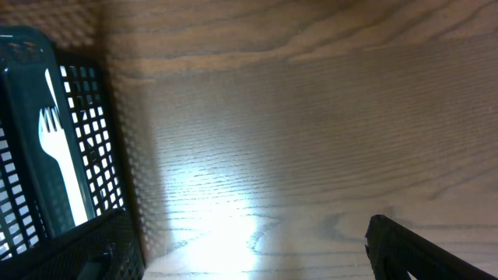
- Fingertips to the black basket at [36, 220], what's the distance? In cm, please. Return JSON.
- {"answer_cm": 30}
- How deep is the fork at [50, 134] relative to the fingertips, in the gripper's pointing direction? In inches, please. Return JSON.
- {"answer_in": 7}
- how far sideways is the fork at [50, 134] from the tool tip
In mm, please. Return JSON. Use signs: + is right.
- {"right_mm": -205}
